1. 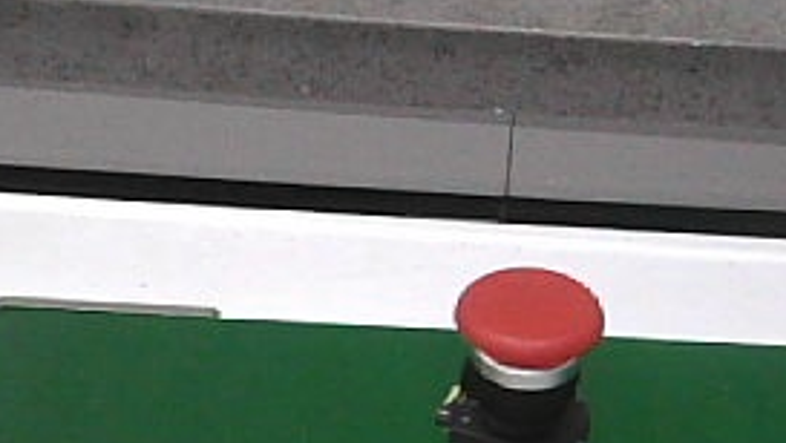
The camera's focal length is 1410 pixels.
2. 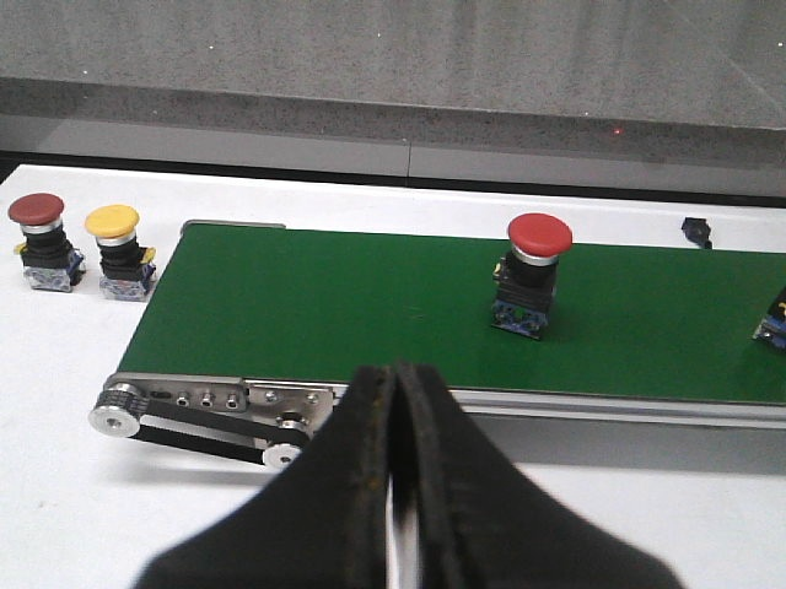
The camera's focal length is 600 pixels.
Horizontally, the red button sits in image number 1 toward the right.
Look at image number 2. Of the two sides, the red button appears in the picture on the right.
